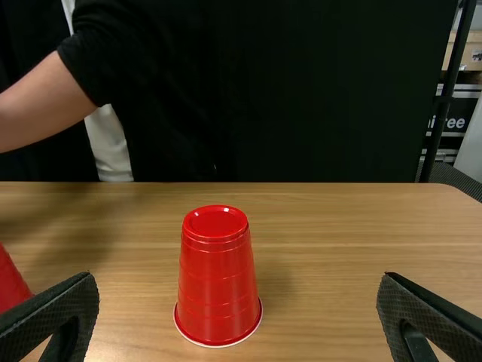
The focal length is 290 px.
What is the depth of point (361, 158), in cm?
85.4
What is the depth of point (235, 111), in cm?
70.5
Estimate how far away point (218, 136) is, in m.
0.668
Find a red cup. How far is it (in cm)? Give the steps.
Position in the image: (218, 311)
Endpoints: (218, 205), (218, 347)
Size in pixels = 347 − 205 = 142 px
Real size ≈ 13.8 cm
Distance = focal length × real size / size in pixels = 290 × 13.8 / 142 = 28.2 cm
